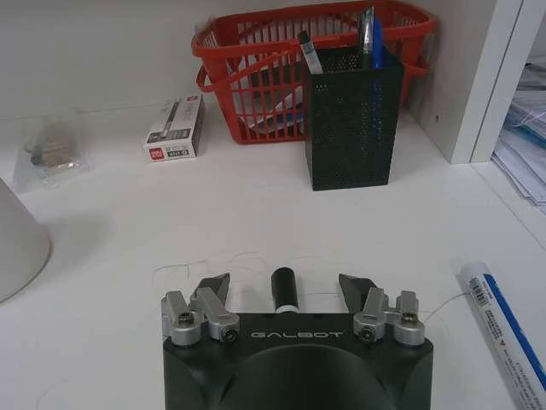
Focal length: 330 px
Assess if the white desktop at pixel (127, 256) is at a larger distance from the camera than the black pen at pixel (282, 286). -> yes
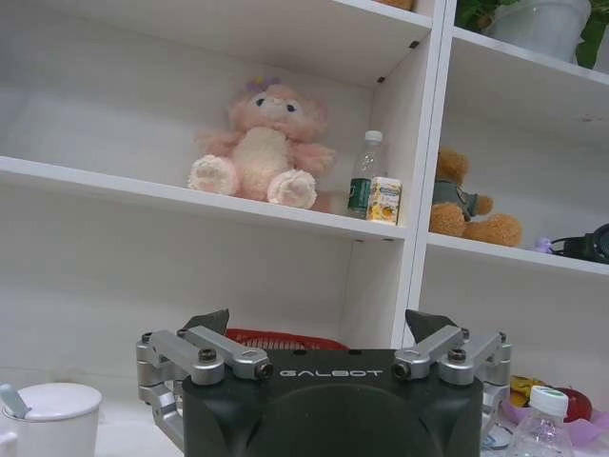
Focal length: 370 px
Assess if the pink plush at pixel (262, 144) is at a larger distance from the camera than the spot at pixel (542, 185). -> no
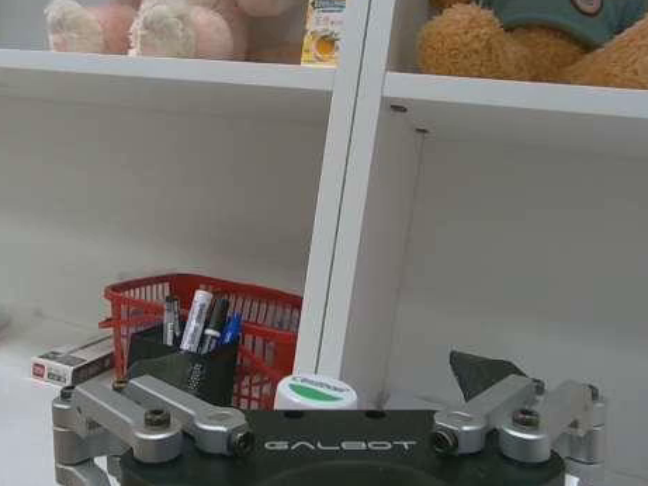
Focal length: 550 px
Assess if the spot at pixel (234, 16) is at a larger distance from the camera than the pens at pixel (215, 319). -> yes
